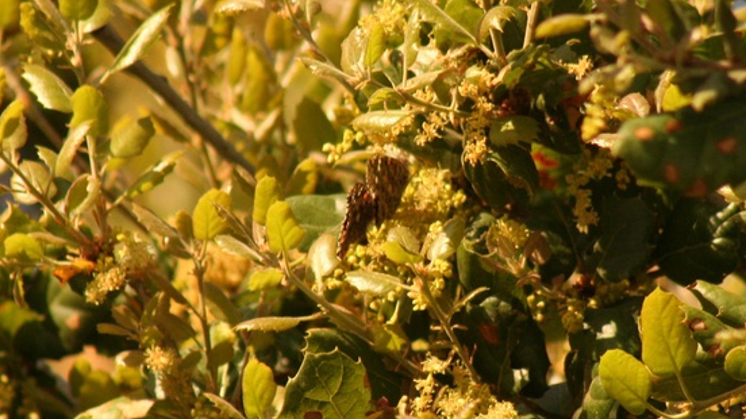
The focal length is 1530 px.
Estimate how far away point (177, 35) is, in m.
0.610
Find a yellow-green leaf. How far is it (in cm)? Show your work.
Location: (665, 334)
Opposite edges: (658, 288), (672, 375)
Size in pixels = sqrt((672 - 658)^2 + (375 - 288)^2) = 88 px
True size ≈ 2.4 cm
Distance from the camera = focal length * true size / size in pixels = 1530 * 2.4 / 88 = 41.7 cm
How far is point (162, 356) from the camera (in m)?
0.480
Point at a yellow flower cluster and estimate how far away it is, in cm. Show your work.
Location: (119, 268)
Opposite edges: (87, 299), (146, 242)
Size in pixels = sqrt((146 - 87)^2 + (299 - 242)^2) = 82 px
True size ≈ 2.6 cm
Distance from the camera = focal length * true size / size in pixels = 1530 * 2.6 / 82 = 48.5 cm
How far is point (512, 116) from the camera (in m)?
0.445
